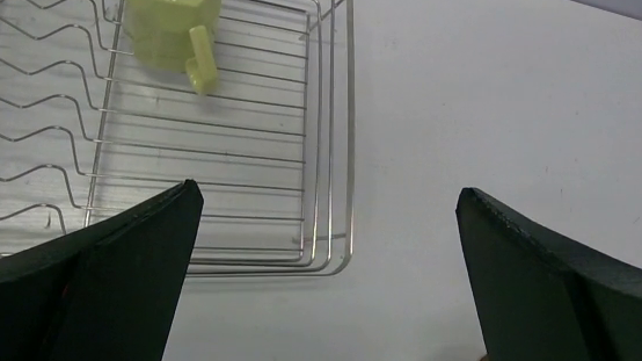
After mirroring the image top-to-bottom, is the rack seen at (86, 131) on the left or right side? Answer: left
Taking x to grow rightward, would the offset dx = x_centre - x_object for the rack seen at (86, 131) be negative or positive? Answer: positive
